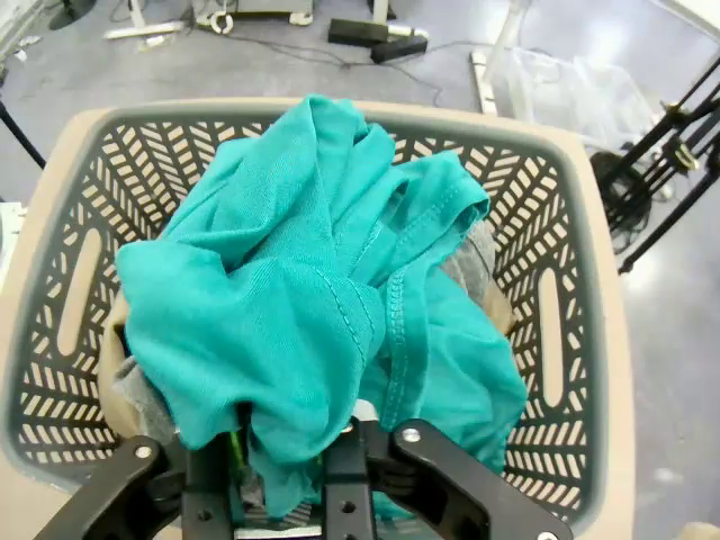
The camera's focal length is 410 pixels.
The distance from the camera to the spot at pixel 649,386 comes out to 114.4 cm.
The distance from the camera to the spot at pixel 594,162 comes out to 147.3 cm.
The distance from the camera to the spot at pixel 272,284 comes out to 9.9 cm.
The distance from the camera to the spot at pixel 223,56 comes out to 158.7 cm.
